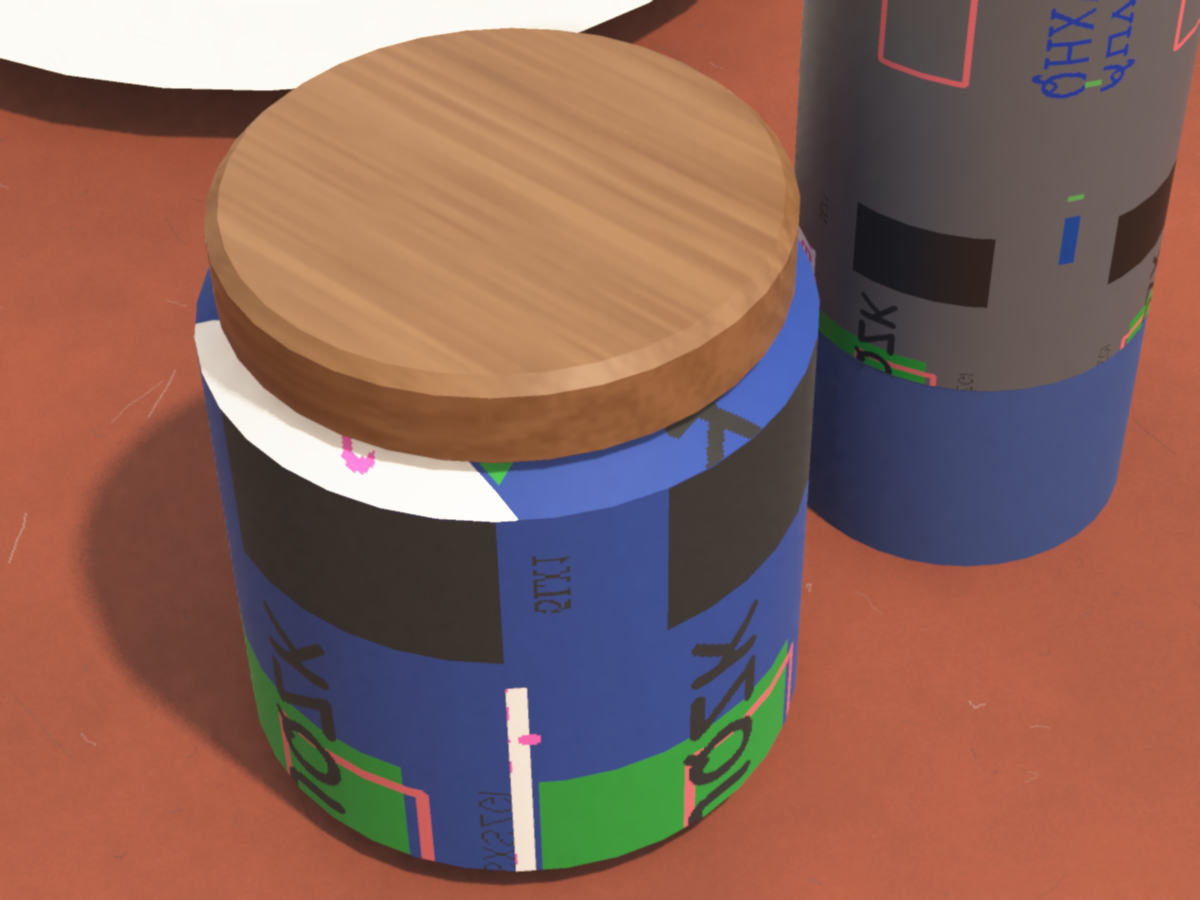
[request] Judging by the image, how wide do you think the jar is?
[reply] roughly 3.3 inches
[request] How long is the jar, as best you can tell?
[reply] roughly 4.9 inches
